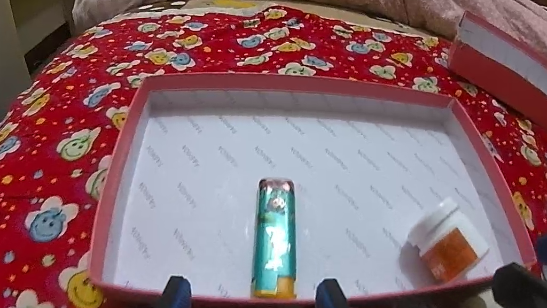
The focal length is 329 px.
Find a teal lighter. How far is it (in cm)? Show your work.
Pixel: (276, 237)
Edges: (255, 238), (295, 239)
Apparent size = √((295 − 255)² + (239 − 238)²) = 40 px
True size ≈ 2.3 cm
Distance from the camera = focal length × true size / apparent size = 329 × 2.3 / 40 = 18.9 cm
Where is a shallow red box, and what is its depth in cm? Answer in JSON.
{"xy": [114, 179], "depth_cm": 18.9}
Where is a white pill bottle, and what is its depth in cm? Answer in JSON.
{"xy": [447, 241], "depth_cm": 16.6}
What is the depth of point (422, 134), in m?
0.267
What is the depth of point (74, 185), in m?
0.213
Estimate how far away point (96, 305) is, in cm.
16.8
